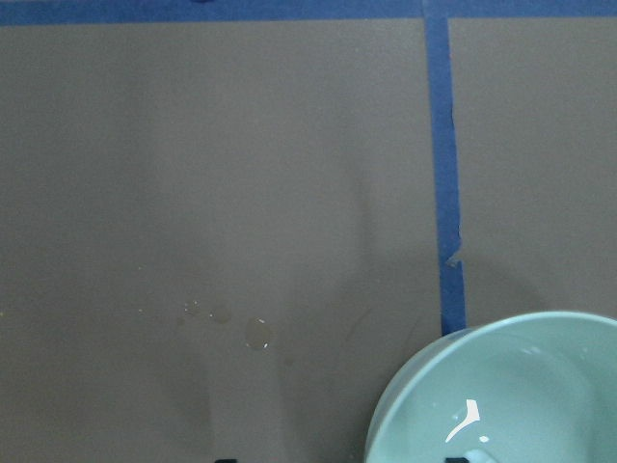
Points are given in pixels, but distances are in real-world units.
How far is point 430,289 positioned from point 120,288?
0.399ft

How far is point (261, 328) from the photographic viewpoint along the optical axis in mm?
175

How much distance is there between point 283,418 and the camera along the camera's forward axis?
17.4cm

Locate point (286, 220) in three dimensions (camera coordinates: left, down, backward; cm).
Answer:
(0.9, -0.5, -17.8)

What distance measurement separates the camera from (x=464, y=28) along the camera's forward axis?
0.608 ft

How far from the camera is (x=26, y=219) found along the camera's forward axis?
172 millimetres

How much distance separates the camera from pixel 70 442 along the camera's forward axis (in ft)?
0.555

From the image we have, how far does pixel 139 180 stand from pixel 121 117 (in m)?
0.026

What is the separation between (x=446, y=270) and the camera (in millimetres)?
181

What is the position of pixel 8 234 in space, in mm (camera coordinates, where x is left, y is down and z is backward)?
(116, 1, -172)

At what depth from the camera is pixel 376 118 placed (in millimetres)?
182

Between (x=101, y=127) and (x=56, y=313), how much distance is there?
7.4 centimetres

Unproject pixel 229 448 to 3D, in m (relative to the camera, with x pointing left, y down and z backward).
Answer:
(0.030, 0.083, -0.172)

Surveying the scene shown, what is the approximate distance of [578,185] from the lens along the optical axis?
185 mm

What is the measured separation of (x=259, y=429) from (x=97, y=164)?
0.397 ft

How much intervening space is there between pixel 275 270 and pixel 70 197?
8.4 cm

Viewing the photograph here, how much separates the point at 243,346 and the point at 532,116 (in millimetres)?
151

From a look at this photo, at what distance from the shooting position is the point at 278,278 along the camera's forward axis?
177 mm
